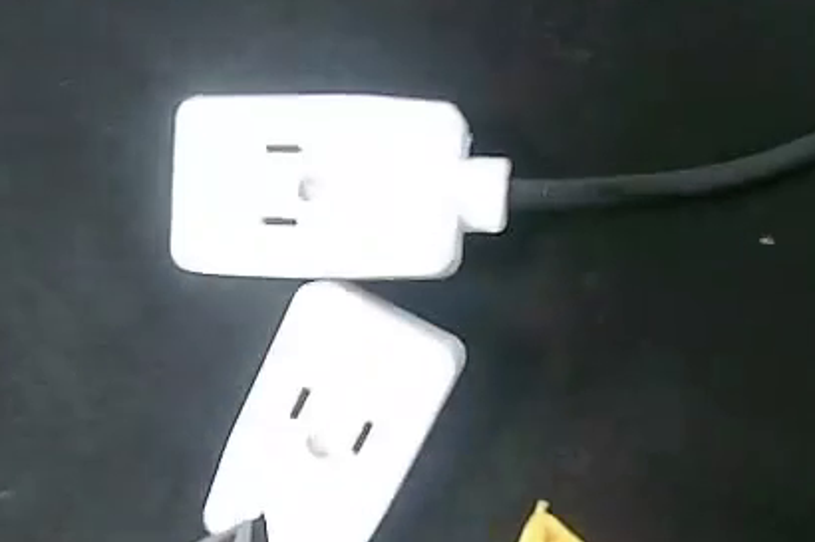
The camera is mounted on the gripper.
<question>is the flat socket at 321,185 down or up from the tilted socket at 334,429 in the frame</question>
<answer>up</answer>
<question>Is the flat socket at 321,185 wider than 8 cm in width? Reply YES or NO.</question>
<answer>NO</answer>
